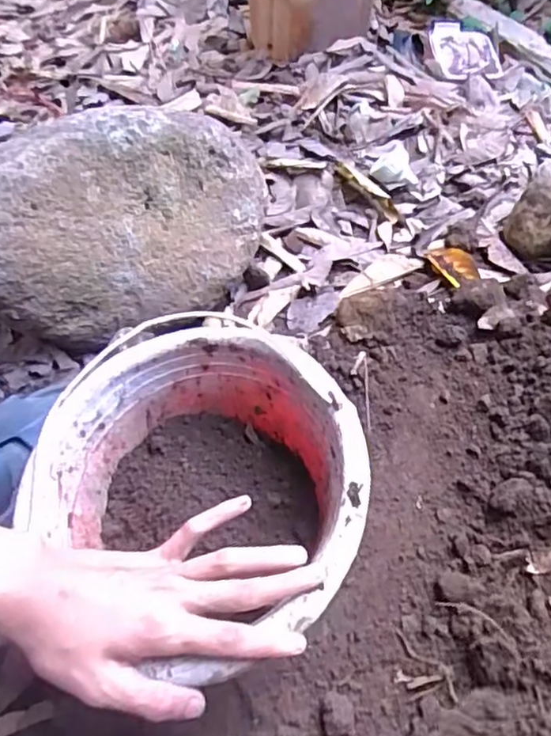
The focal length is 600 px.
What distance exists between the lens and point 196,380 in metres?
0.571

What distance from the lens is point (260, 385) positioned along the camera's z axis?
55.7 centimetres

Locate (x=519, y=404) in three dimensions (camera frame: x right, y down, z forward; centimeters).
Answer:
(25.5, 3.7, 61.4)

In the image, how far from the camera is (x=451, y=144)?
0.852 metres

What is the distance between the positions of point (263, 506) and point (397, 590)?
0.144 m

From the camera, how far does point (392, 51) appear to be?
954 millimetres

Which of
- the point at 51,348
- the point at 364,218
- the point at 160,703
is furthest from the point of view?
the point at 364,218

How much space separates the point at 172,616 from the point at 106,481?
0.178 meters

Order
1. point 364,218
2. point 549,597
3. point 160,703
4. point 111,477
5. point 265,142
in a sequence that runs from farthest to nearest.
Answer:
point 265,142, point 364,218, point 111,477, point 549,597, point 160,703

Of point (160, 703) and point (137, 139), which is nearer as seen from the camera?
point (160, 703)

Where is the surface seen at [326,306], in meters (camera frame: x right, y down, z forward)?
(0.065, -0.078, 0.740)

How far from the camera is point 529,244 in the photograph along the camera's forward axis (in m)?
0.719

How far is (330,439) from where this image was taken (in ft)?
1.646

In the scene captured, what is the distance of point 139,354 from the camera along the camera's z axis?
1.762 feet

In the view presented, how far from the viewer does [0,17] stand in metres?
1.208

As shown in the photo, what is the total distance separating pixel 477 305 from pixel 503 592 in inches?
11.93

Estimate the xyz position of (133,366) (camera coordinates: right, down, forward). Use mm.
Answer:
(-116, -6, 539)

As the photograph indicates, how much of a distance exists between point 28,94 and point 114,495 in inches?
29.92

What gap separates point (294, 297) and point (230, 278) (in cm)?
9.4

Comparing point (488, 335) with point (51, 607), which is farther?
point (488, 335)

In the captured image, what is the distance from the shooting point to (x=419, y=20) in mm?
1062

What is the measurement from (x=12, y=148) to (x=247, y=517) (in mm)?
420

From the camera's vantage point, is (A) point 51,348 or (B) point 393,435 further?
(A) point 51,348
